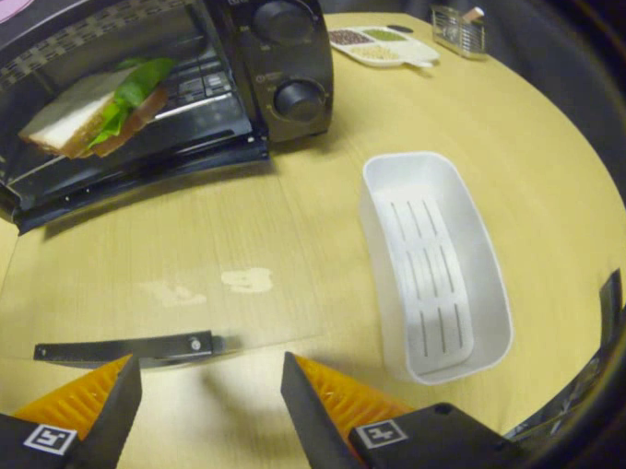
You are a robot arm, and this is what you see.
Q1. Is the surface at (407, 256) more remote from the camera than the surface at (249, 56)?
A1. yes

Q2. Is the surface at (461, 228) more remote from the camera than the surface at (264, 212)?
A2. no

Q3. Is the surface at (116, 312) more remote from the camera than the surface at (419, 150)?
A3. no

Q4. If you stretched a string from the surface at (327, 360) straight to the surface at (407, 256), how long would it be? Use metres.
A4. 0.094

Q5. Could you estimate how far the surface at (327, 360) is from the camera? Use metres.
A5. 0.174

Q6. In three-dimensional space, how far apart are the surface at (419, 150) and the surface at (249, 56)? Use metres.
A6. 0.181

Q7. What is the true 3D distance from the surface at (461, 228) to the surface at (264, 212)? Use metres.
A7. 0.149

